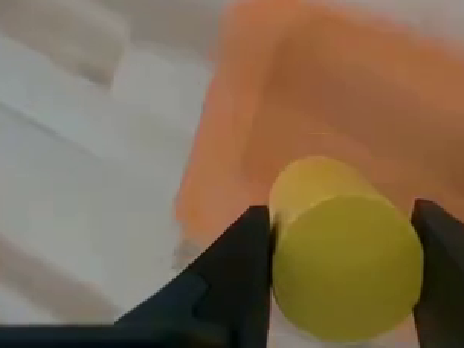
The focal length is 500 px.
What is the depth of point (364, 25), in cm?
26.1
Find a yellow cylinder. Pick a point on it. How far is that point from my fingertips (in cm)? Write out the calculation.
Where the fingertips would meet: pixel (326, 227), depth ~ 10.9 cm
Yellow cylinder: pixel (342, 258), depth ~ 9.1 cm
Forward = object depth - fingertip depth = 9.1 - 10.9 = -1.8 cm
Right of the fingertips ~ 0.1 cm
Down from the fingertips ~ 0.3 cm
Straight-line distance = sqrt(forward**2 + right**2 + down**2) = sqrt((-1.8)**2 + 0.1**2 + 0.3**2) = 1.8 cm
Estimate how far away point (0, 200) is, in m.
0.335
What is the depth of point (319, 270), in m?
0.091
